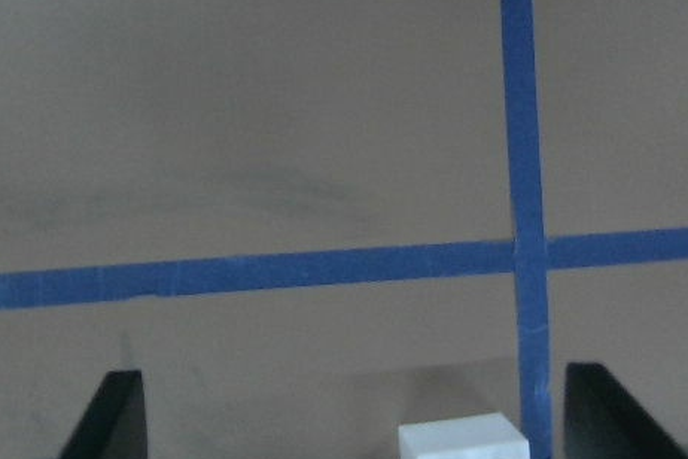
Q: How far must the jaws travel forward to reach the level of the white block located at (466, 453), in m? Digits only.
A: 0.022
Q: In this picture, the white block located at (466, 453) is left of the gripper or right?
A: right
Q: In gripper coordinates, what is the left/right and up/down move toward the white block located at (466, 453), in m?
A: right by 0.033, then down by 0.030
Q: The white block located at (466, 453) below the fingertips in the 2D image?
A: yes
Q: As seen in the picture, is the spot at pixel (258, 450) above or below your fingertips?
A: below
